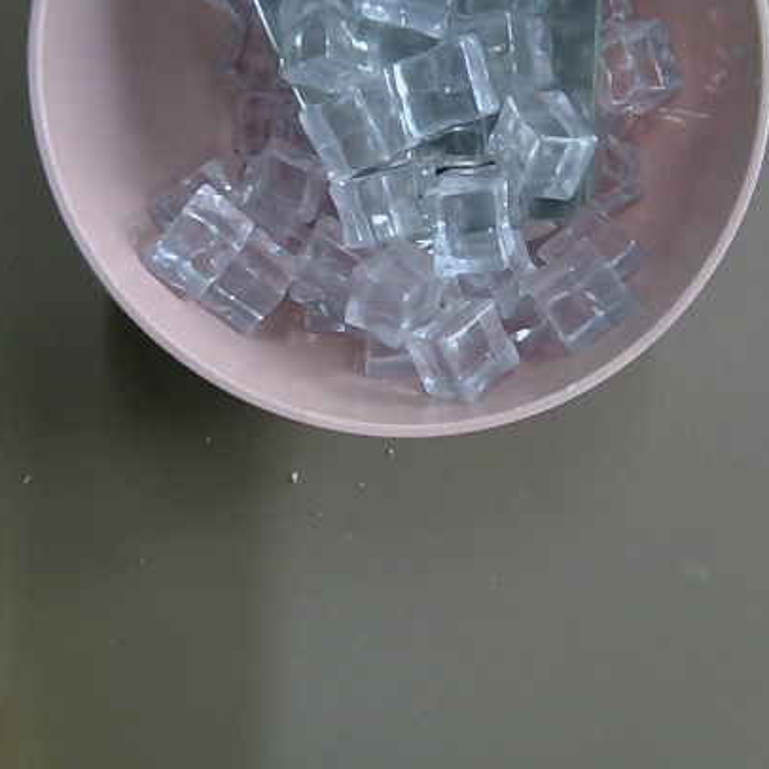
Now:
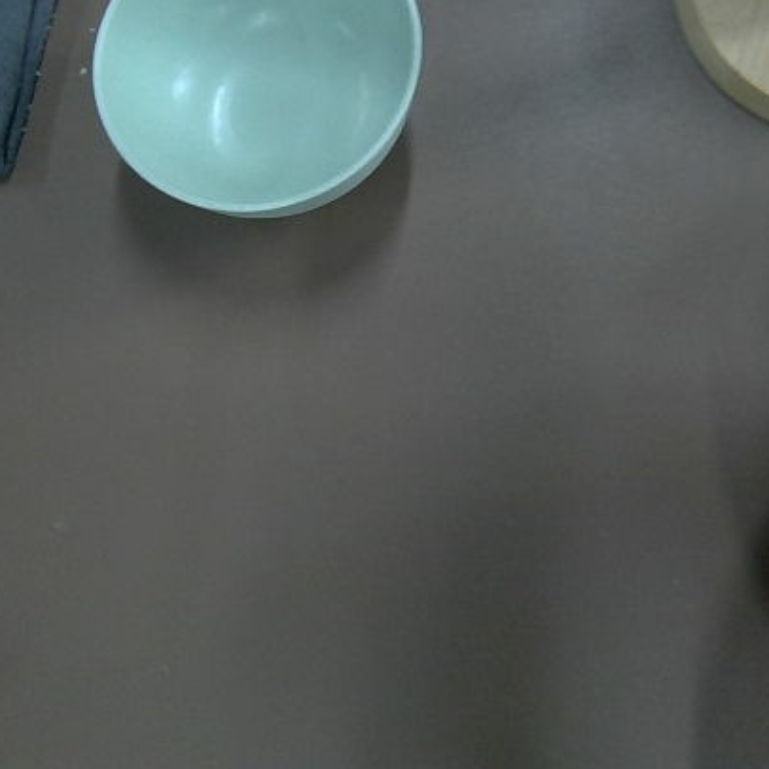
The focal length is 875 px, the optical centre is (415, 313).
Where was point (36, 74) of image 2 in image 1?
out of view
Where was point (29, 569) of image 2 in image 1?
out of view
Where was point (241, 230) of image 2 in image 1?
out of view
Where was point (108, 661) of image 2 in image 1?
out of view
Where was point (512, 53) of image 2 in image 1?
out of view
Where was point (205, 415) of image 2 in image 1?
out of view
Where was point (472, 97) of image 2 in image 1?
out of view
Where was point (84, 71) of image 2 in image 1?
out of view
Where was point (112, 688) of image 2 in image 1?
out of view
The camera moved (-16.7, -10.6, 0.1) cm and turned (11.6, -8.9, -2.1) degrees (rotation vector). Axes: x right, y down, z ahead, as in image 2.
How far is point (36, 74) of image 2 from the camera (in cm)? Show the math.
Match in image 1: out of view, so can't triangulate
Depth ≈ 42.2 cm
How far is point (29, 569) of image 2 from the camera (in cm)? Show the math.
Match in image 1: out of view, so can't triangulate
Depth ≈ 37.6 cm
